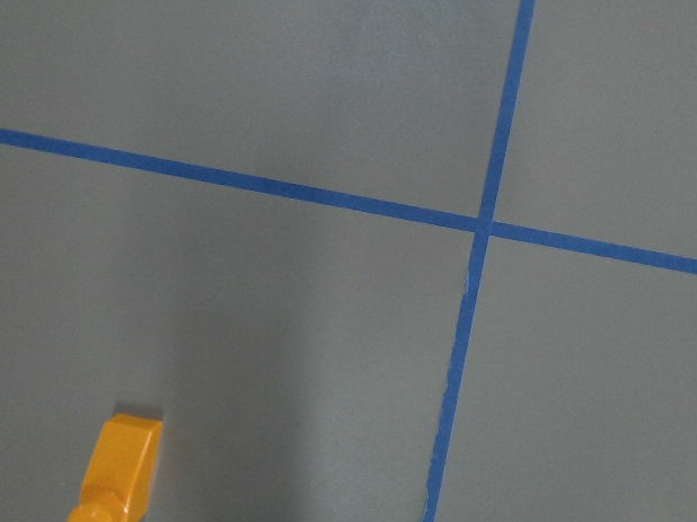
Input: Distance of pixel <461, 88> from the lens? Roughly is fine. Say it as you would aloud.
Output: three hundred forty-eight millimetres
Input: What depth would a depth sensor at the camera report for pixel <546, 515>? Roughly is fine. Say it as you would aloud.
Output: three hundred fifty-two millimetres
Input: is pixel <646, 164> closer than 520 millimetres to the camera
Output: yes
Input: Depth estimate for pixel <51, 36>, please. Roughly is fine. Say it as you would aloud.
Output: three hundred forty-eight millimetres
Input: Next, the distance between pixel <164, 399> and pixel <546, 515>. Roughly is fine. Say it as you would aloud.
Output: two hundred seventy millimetres
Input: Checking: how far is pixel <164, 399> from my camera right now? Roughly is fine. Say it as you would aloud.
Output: three hundred fifty-one millimetres
